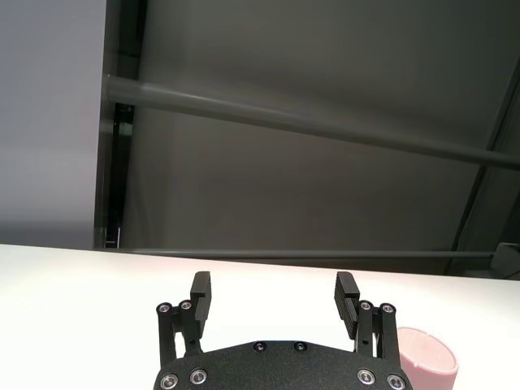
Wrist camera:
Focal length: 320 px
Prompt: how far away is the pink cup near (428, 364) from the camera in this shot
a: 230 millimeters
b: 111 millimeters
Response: a

